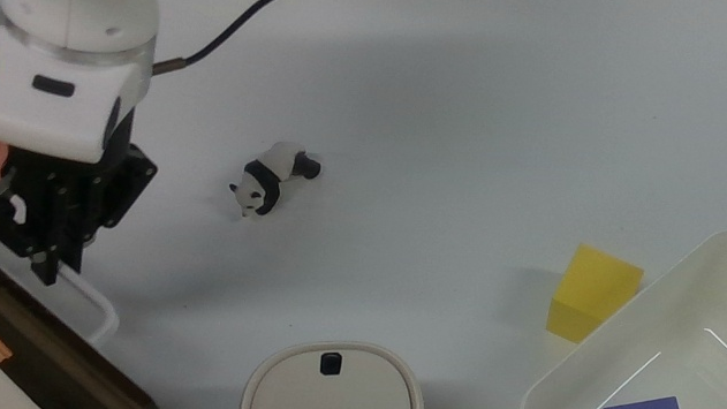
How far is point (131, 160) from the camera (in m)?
0.72
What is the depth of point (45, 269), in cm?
73.5
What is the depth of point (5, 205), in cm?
66.3
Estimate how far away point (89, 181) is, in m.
0.69
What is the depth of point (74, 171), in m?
0.64
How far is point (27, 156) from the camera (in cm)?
63.4
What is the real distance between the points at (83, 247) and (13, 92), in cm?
19.8
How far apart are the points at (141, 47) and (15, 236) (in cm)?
17.5
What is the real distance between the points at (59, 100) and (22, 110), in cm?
2.0
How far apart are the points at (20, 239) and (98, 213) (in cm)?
5.5
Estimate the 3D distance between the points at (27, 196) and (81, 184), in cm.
3.8
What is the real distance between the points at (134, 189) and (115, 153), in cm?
8.2
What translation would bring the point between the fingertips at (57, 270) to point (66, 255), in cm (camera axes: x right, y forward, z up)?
0.8, -0.3, 1.1
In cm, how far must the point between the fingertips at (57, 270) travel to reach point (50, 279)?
1.7
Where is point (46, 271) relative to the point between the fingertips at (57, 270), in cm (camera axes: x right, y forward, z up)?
0.1, -1.9, -0.2
